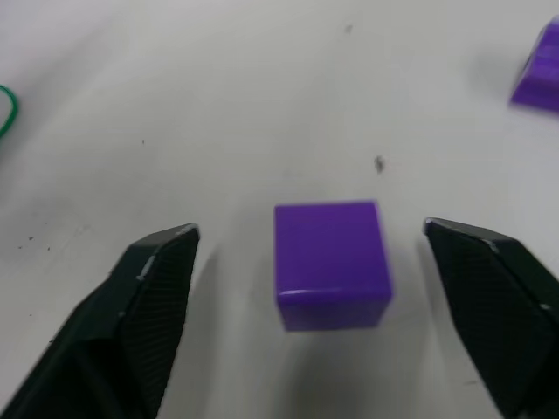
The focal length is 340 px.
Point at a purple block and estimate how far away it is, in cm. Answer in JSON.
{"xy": [329, 262], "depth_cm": 8.6}
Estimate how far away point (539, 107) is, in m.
0.15
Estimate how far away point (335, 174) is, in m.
0.14
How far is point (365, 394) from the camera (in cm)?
9.4
